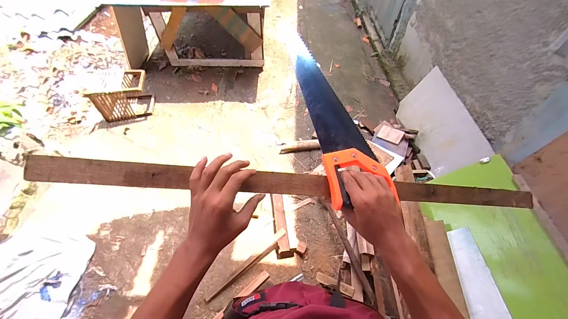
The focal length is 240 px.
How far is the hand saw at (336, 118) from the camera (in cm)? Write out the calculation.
Endpoints: (298, 35), (346, 208)
Real span: about 34.8 cm
Apparent span = sqrt((346 - 298)^2 + (208 - 35)^2) = 180 px
Depth = focal length * real span / apparent span = 240 * 34.8 / 180 = 46.4 cm
